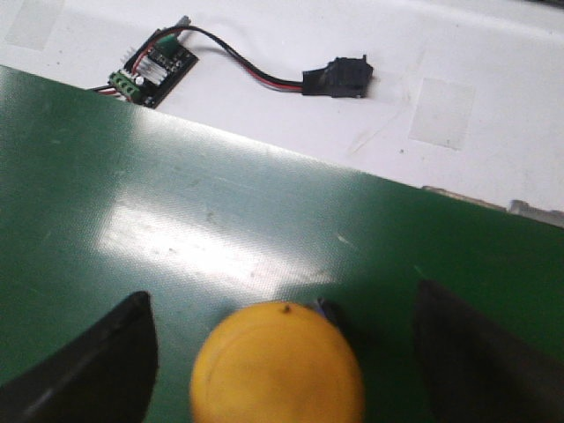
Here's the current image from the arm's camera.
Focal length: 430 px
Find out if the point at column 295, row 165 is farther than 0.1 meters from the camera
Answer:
yep
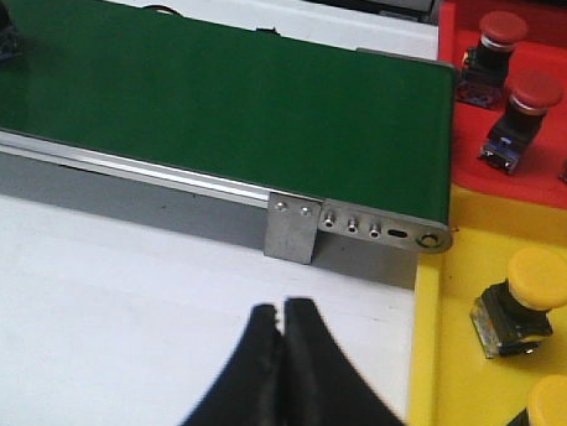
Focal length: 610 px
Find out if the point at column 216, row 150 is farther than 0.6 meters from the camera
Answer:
nope
